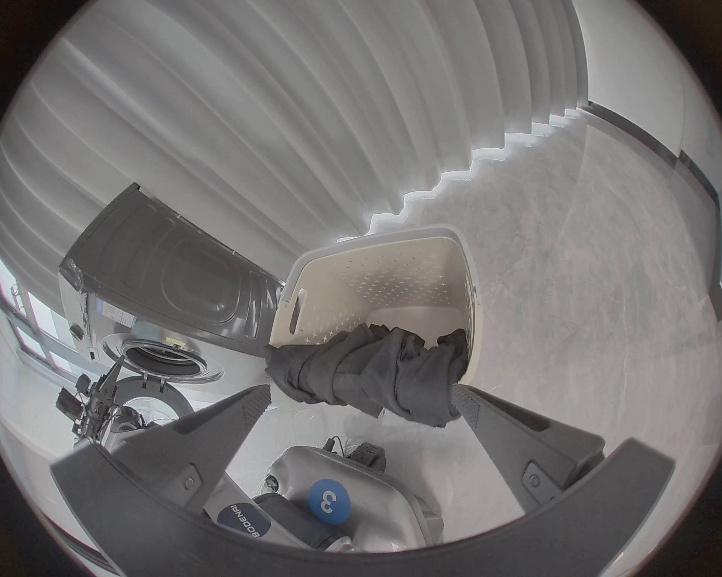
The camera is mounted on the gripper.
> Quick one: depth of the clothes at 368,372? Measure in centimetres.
Its depth is about 25.2 cm.
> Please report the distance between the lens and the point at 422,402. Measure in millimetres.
Estimated at 190 mm.
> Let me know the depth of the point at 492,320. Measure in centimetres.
I'd say 49.0 cm.
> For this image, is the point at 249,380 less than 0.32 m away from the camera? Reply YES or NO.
NO
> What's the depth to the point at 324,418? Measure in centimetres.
It's about 60.7 cm away.
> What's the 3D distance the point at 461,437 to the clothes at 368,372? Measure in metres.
Somewhere around 0.401 m.
